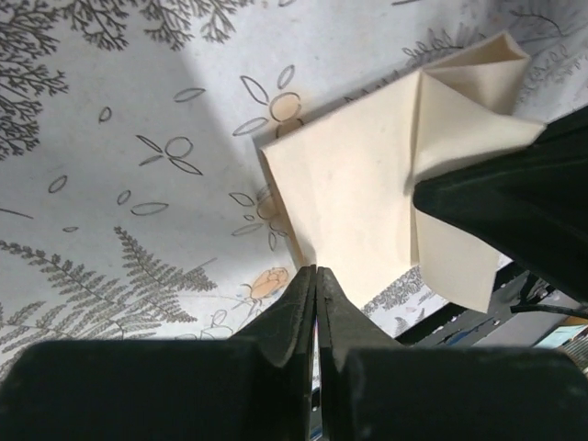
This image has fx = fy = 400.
Roughly how far is the surface at 97,62 from the surface at 366,335 in the actual scene? Measure in millimeters.
Answer: Taking depth into account, the surface at 97,62 and the surface at 366,335 are 80 mm apart.
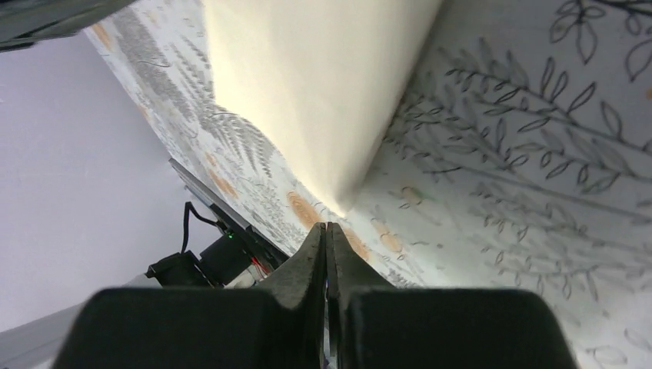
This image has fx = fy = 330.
Roughly how far is the surface at 444,231 from the surface at 274,289 in the actual scene? Measure in millimeters.
Answer: Taking depth into account, the surface at 444,231 and the surface at 274,289 are 67 mm apart.
